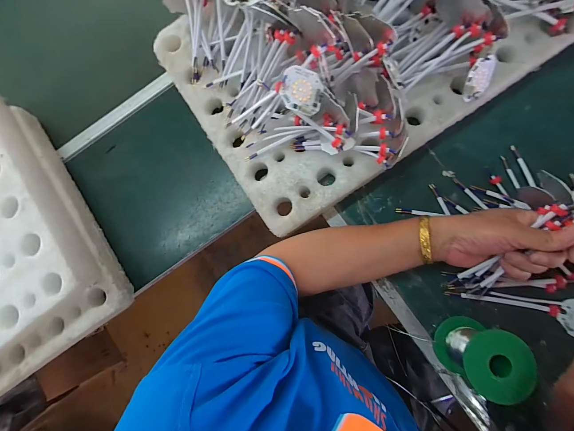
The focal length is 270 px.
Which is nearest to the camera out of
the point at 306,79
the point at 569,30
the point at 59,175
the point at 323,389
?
the point at 323,389

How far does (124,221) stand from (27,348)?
0.214 m

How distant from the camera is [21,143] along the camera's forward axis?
397 mm

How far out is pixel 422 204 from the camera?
37.1 centimetres

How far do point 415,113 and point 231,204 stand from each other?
0.291m

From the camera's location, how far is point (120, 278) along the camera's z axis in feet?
1.293

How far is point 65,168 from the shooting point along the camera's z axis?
440 mm

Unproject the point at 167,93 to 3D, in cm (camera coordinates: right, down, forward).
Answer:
(-18.7, -19.3, 42.8)

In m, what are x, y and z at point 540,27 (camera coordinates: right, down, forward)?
(0.327, -0.242, 0.349)

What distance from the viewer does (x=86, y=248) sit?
37.6 centimetres

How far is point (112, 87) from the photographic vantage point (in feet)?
1.827

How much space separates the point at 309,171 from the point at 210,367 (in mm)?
256

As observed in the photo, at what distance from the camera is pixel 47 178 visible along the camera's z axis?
1.304ft

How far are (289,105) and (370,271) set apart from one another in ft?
0.695

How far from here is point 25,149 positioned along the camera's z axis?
39.6 centimetres

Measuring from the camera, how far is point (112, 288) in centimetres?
37.6

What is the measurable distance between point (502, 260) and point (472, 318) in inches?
3.93

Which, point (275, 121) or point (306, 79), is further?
point (275, 121)

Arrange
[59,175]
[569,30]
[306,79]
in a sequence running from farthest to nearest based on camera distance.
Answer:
[59,175] → [569,30] → [306,79]

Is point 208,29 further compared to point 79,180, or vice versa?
point 79,180

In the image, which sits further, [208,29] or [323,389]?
[208,29]

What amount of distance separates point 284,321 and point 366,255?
0.130 m

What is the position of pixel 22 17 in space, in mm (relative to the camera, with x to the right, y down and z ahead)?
(-579, -433, 597)
